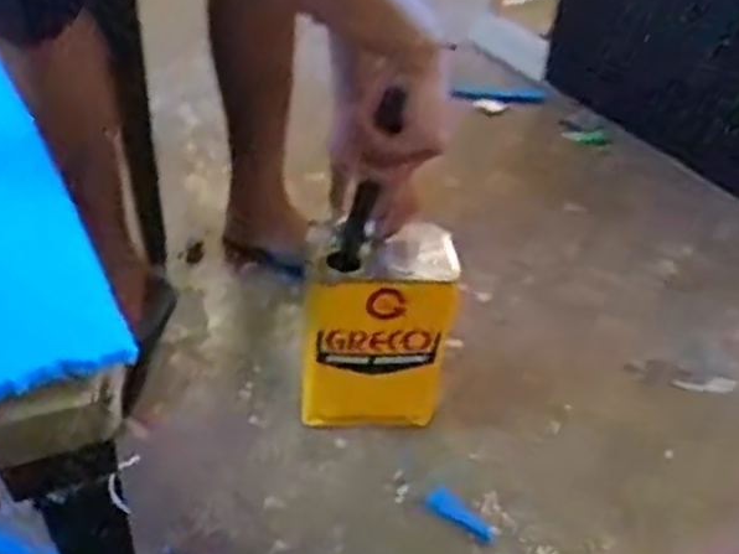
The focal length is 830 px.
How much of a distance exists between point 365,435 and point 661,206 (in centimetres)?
83.6

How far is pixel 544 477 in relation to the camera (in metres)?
0.931

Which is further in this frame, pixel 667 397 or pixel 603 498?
pixel 667 397

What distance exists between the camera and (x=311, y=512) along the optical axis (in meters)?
0.867

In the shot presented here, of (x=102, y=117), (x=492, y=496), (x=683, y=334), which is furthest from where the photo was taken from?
(x=683, y=334)

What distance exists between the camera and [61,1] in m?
0.917

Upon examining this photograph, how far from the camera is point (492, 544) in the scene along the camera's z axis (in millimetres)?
858

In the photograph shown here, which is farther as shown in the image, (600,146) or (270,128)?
(600,146)

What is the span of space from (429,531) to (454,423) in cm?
15.8

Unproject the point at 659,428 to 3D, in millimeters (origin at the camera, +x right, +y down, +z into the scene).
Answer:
(348, 183, 1004)

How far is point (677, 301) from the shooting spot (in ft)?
3.750

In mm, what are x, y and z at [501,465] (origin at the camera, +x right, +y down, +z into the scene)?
(152, 218, 951)

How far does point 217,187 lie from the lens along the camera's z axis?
1.336m

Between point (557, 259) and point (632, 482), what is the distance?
0.345m

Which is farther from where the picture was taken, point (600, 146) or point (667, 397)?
point (600, 146)

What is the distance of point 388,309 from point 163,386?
31.4cm

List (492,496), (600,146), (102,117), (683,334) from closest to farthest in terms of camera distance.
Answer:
(492,496), (102,117), (683,334), (600,146)

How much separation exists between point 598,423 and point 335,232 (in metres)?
0.419

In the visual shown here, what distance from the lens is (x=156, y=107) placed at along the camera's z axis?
142.9 centimetres

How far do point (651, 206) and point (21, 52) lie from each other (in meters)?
1.089

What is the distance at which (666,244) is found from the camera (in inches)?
46.13

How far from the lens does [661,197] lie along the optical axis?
151.9cm

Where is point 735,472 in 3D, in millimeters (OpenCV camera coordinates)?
(417, 224, 953)
